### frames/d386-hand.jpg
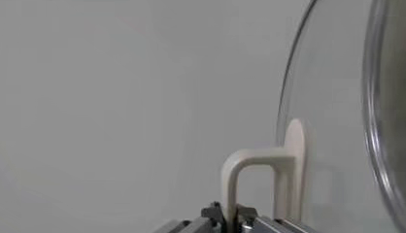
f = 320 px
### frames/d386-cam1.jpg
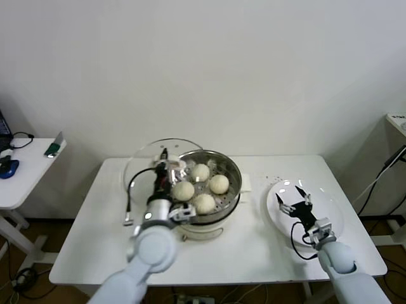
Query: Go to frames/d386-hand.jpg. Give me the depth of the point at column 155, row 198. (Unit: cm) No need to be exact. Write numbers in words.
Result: Fifty-nine centimetres
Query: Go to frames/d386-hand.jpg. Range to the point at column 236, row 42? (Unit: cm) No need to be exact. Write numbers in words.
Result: Fifty-four centimetres
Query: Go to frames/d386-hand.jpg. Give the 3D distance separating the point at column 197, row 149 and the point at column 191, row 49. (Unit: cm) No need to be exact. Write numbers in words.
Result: Seventeen centimetres
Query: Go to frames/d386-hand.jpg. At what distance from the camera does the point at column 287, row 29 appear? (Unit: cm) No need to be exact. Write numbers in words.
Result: Fifty-three centimetres
